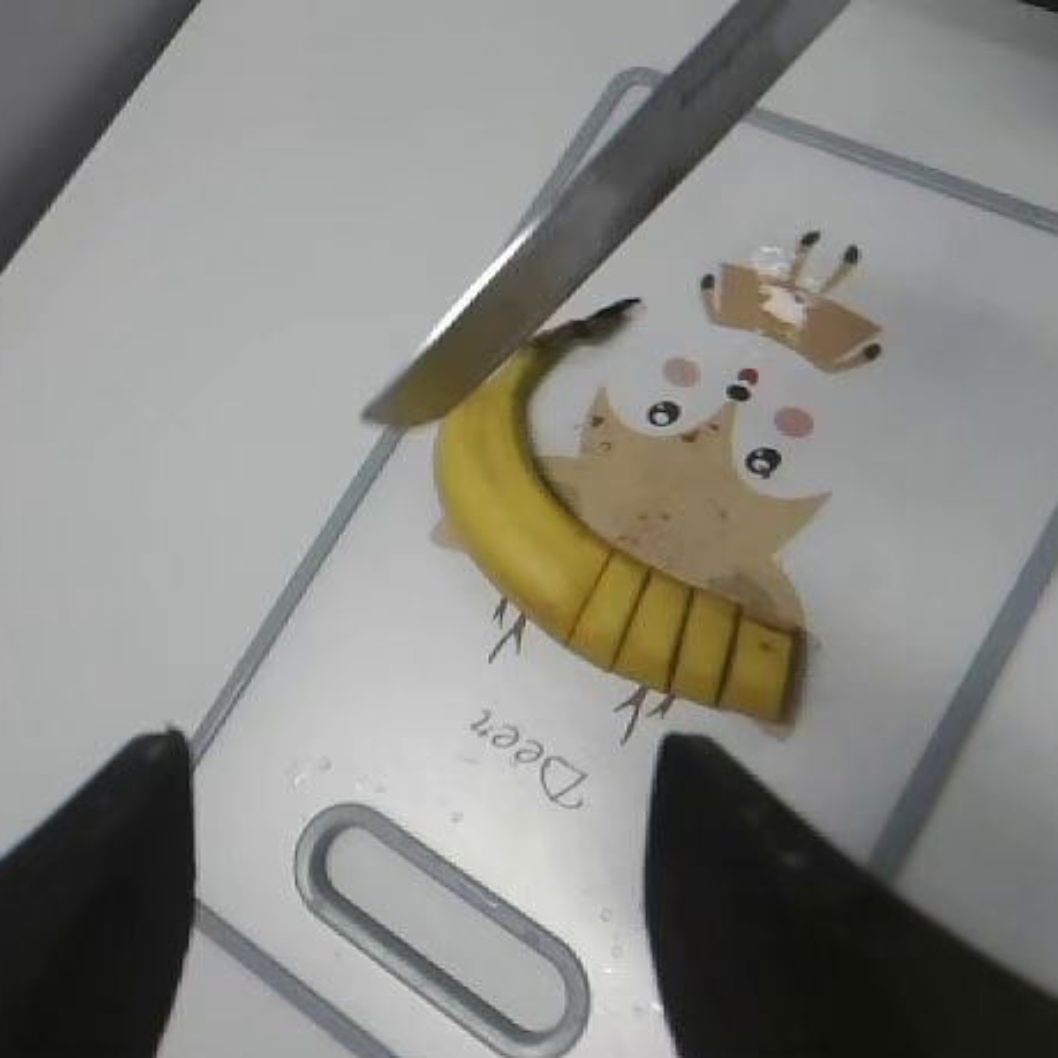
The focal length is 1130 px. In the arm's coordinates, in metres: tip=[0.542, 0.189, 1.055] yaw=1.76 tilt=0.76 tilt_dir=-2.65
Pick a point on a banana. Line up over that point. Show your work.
Banana: at (674, 635)
Where the gripper would land: (634, 907)
Offset right in the image ≈ 0.021 m
Offset up in the image ≈ 0.081 m
Image right, in the arm's axes = (cos(yaw), sin(yaw)) = (cos(1.76), sin(1.76)) = (-0.188, 0.982)
Image up, in the arm's axes = (-sin(yaw), cos(yaw)) = (-0.982, -0.188)
Move = offset right · image right + offset up · image up = 0.021 · (-0.188, 0.982) + 0.081 · (-0.982, -0.188) = (-0.083, 0.005) m
Goal = tip + move = (0.542, 0.189) + (-0.083, 0.005) = (0.459, 0.194) m
Distance to move = √((-0.083)² + 0.005²) = 0.083 m
Already lined up (within 0.02 m)? 0.083 ≥ 0.02, so no
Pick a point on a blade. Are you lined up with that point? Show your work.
Blade: at (761, 35)
Where the gripper would land: (634, 907)
Offset right in the image ≈ 0.043 m
Offset up in the image ≈ 0.091 m
Image right, in the arm's axes = (cos(yaw), sin(yaw)) = (cos(1.76), sin(1.76)) = (-0.188, 0.982)
Image up, in the arm's axes = (-sin(yaw), cos(yaw)) = (-0.982, -0.188)
Move = offset right · image right + offset up · image up = 0.043 · (-0.188, 0.982) + 0.091 · (-0.982, -0.188) = (-0.097, 0.025) m
Goal = tip + move = (0.542, 0.189) + (-0.097, 0.025) = (0.445, 0.214) m
Distance to move = √((-0.097)² + 0.025²) = 0.100 m
Lined up (within 0.02 m)? 0.100 ≥ 0.02, so no
